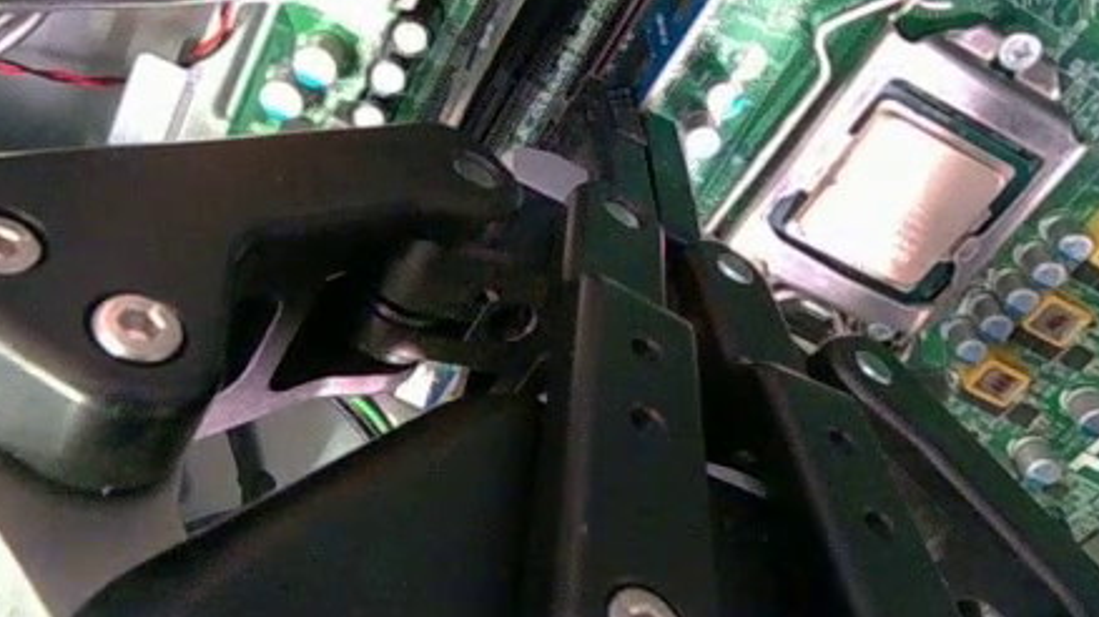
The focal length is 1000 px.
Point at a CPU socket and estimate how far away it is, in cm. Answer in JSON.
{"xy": [884, 206], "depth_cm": 18.8}
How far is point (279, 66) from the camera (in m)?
0.185
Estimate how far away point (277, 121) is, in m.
0.193
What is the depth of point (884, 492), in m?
0.091
